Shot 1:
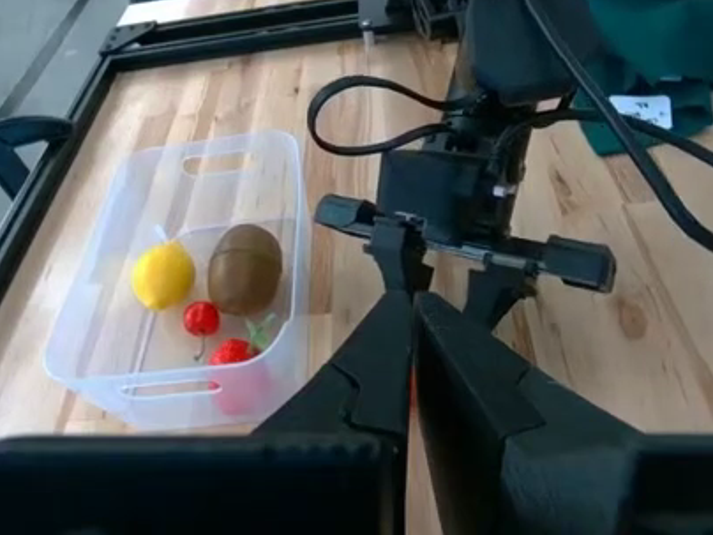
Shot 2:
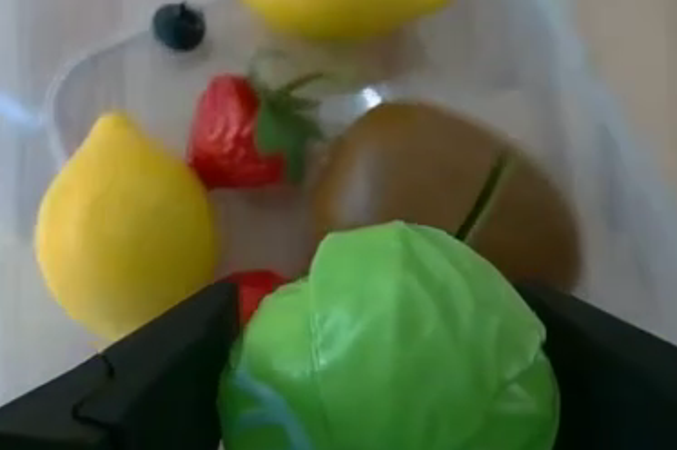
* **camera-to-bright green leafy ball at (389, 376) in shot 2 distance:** 7 cm.
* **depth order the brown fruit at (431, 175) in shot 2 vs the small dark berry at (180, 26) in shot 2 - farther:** The small dark berry.
